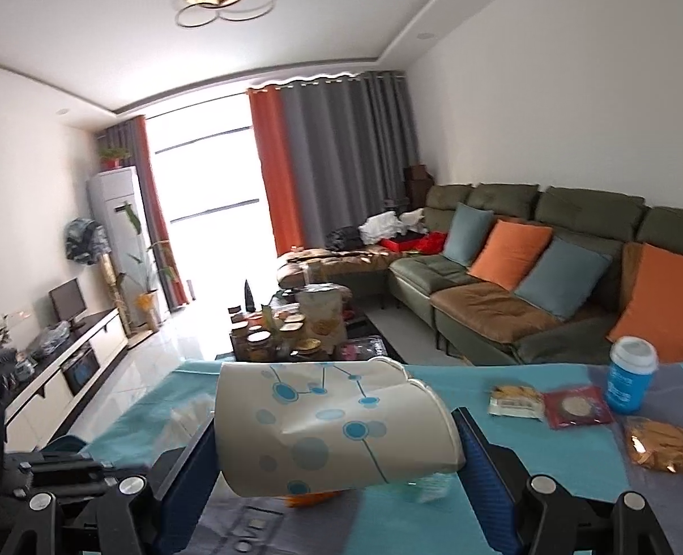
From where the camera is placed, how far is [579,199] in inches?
57.81

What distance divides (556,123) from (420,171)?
76.80 inches

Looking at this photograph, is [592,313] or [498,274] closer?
[592,313]

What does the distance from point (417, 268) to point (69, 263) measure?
2.929 m

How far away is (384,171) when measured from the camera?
3.844 meters

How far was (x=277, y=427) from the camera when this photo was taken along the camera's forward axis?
3.72 inches

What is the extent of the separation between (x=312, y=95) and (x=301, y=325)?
3.274 metres

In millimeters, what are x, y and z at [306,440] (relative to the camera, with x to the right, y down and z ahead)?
(-10, 46, 91)

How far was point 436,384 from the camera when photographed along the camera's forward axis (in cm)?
40.1

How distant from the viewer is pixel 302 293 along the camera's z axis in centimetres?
129.1

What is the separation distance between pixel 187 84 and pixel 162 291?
226.8 centimetres

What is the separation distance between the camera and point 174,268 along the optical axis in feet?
11.692

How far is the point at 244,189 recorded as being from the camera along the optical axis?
3.859 m

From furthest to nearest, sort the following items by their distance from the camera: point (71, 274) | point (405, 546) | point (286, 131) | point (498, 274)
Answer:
point (286, 131)
point (71, 274)
point (498, 274)
point (405, 546)

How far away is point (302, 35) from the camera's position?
2.499 m

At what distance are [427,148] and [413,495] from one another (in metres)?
3.835

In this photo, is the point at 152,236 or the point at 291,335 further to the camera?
the point at 152,236

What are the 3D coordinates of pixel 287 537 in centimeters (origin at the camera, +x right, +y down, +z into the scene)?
(-4.3, 20.6, 21.9)

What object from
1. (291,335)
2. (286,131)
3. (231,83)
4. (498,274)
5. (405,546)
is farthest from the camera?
(286,131)

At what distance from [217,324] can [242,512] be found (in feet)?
9.773

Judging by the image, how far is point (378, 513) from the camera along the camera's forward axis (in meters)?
0.235

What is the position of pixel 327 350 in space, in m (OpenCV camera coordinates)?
(-0.050, 0.253, 1.195)

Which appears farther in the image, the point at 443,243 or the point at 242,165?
the point at 242,165
